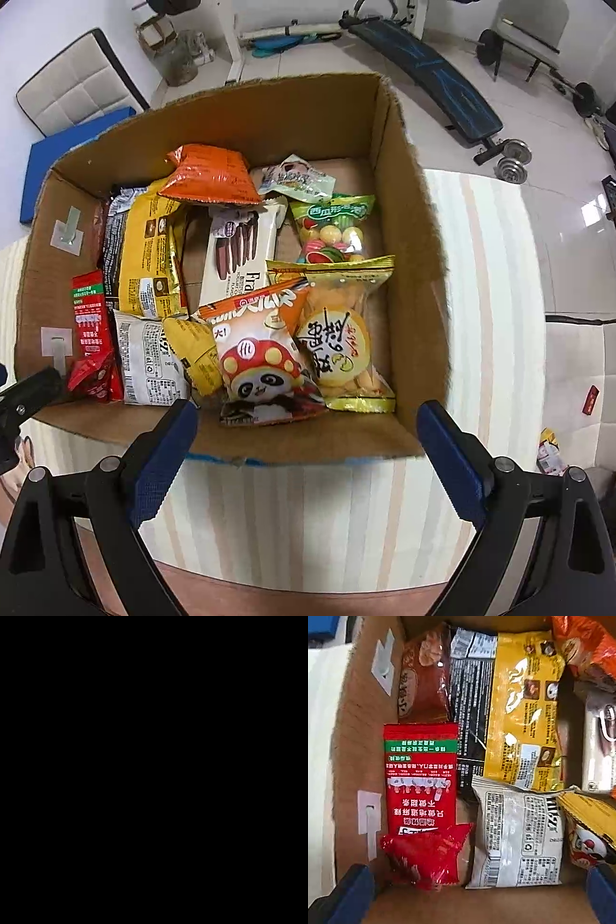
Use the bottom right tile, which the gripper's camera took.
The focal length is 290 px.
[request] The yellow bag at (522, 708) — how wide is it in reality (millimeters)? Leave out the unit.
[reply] 52
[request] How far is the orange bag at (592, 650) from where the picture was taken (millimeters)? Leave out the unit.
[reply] 198
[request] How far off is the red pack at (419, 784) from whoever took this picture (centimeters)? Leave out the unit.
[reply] 21.9
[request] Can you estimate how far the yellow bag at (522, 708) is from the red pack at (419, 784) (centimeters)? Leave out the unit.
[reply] 9.8
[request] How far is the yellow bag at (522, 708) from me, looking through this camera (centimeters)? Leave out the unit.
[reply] 22.1
